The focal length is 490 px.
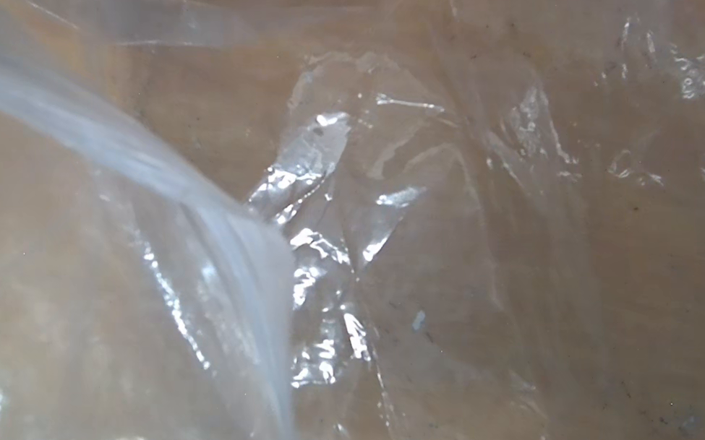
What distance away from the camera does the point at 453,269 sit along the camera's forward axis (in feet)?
0.690

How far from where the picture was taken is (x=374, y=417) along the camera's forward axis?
19.3cm

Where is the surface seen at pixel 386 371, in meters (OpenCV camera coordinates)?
(0.012, 0.056, 0.197)

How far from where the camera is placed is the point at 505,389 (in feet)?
0.675

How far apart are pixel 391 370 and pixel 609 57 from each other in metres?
0.166

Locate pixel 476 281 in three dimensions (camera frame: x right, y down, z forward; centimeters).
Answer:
(4.8, 2.3, 21.2)

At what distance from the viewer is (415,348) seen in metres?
0.201

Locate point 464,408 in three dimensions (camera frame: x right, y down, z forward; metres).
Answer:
(0.041, 0.069, 0.201)

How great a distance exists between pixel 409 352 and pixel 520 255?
6.0 centimetres

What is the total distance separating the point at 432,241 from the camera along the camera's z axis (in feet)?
0.693

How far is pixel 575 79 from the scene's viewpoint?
241 millimetres

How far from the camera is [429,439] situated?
0.642ft

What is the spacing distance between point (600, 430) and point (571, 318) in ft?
0.133

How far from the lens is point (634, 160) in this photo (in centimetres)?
23.8

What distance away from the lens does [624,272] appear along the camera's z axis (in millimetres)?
226
